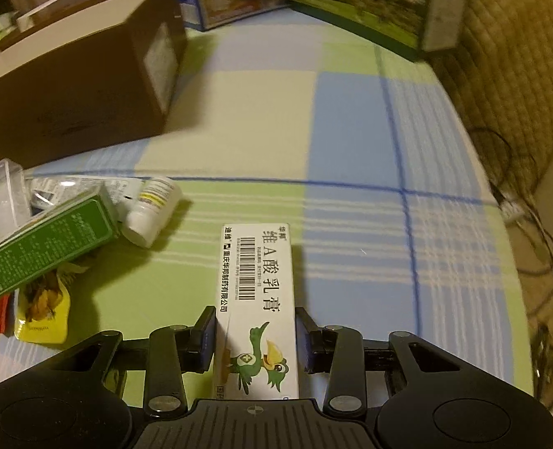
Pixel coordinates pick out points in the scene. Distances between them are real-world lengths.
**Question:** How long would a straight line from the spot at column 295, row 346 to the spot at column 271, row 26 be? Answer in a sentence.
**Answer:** Going straight from the spot at column 295, row 346 to the spot at column 271, row 26 covers 47.0 centimetres.

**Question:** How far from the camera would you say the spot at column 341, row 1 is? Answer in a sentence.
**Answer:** The spot at column 341, row 1 has a depth from the camera of 36.5 centimetres.

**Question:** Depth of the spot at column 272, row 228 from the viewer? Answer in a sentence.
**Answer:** The spot at column 272, row 228 appears at a camera distance of 15.4 centimetres.

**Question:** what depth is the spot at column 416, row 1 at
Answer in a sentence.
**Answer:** The distance between the lens and the spot at column 416, row 1 is 26.9 centimetres.

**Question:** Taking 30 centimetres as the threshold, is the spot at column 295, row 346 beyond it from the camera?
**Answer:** nope

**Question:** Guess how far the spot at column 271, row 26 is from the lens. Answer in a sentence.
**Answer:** From where the picture was taken, the spot at column 271, row 26 is about 41.6 centimetres away.

